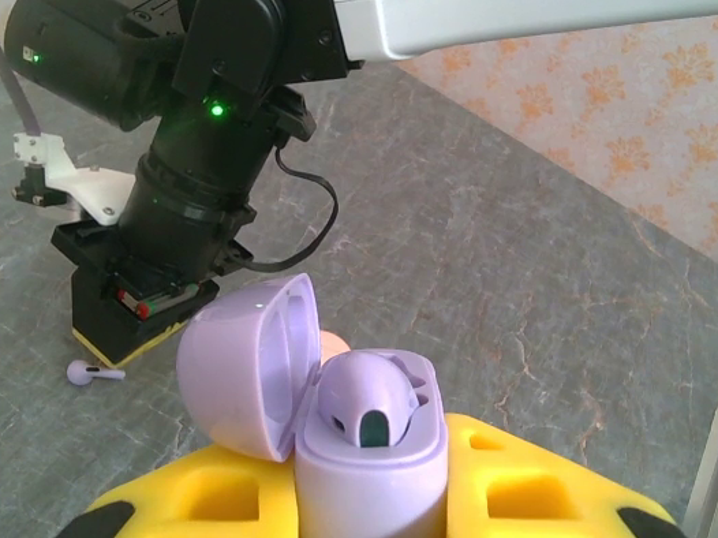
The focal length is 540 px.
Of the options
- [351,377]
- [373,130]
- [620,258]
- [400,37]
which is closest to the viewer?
[351,377]

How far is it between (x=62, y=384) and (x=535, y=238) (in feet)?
1.469

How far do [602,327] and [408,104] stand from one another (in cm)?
38.0

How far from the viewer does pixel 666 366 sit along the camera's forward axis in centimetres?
47.7

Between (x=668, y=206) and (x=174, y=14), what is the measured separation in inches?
25.57

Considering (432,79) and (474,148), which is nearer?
(474,148)

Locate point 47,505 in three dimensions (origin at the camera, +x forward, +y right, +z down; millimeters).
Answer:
(289, -165, 125)

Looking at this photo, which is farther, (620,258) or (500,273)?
(620,258)

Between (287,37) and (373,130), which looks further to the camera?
(373,130)

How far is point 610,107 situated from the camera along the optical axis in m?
0.669

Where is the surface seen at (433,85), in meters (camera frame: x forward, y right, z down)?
(0.824, 0.116, -0.286)

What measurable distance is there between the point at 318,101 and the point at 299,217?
221mm

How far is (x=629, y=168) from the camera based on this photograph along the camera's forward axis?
0.685 metres

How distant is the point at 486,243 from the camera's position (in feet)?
1.763

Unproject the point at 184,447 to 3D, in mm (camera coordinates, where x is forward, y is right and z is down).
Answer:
(328, -105, 107)

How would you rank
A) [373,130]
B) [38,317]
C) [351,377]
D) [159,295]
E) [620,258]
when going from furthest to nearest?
[373,130] → [620,258] → [38,317] → [159,295] → [351,377]

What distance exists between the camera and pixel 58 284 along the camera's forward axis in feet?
1.258

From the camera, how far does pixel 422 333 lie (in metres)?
0.434

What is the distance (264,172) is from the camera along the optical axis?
1.733 feet

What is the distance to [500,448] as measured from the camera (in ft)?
0.250

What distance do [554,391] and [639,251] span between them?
0.258 metres

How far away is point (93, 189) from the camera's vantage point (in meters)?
0.309

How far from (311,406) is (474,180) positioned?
0.569 meters
